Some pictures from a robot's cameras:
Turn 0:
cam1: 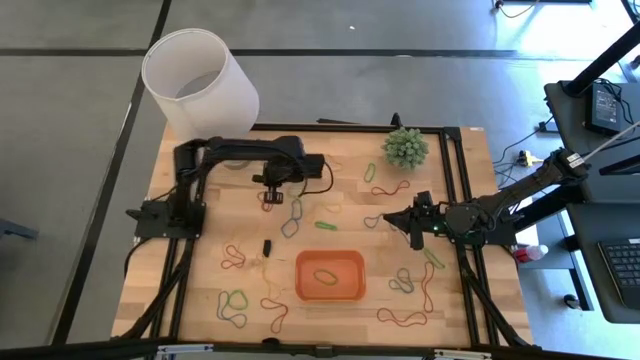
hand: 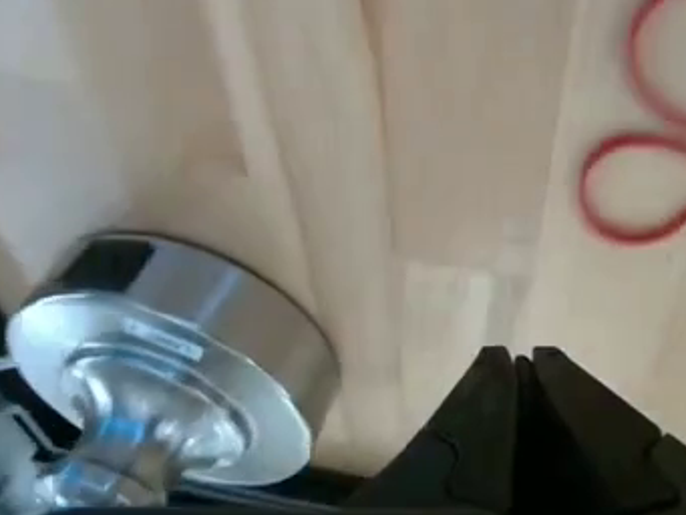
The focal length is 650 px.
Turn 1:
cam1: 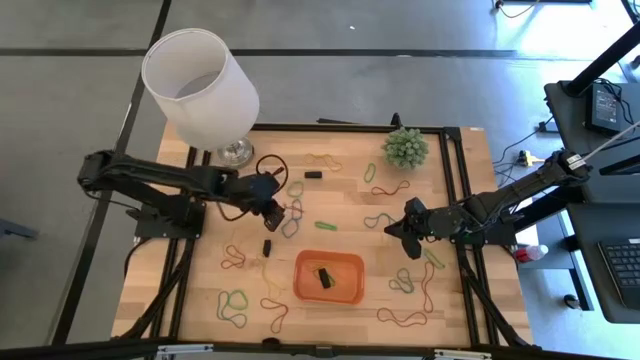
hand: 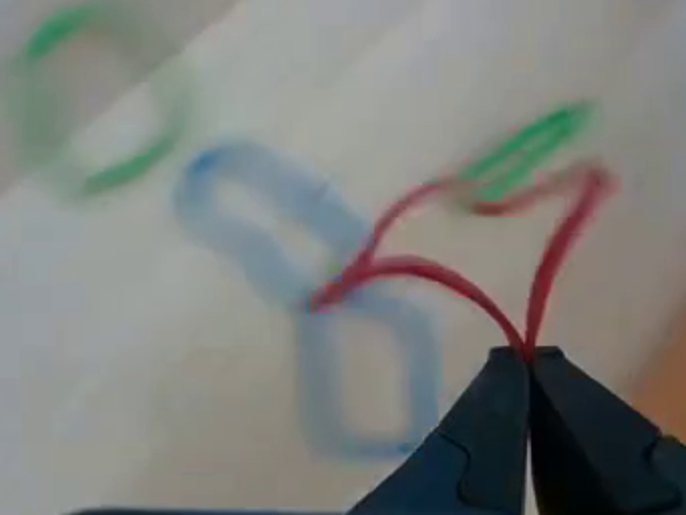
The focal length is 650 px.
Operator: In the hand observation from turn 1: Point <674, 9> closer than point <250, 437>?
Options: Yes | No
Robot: No
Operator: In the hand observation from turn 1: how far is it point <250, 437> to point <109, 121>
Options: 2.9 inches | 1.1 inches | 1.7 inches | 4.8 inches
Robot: 4.8 inches
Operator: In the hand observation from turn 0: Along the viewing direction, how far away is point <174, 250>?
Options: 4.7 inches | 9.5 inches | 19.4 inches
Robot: 9.5 inches
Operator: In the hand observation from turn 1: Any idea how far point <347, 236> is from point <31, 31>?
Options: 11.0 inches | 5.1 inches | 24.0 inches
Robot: 5.1 inches
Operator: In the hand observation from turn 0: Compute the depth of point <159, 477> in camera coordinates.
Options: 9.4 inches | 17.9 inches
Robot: 9.4 inches
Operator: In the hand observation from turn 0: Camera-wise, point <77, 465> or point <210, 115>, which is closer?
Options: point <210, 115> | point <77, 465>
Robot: point <210, 115>
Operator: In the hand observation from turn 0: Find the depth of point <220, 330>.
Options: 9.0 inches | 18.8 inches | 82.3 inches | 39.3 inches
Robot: 9.0 inches
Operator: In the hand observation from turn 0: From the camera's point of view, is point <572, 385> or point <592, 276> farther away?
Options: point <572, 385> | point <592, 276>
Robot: point <592, 276>
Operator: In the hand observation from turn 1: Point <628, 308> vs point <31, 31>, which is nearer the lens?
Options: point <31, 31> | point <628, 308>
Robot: point <31, 31>
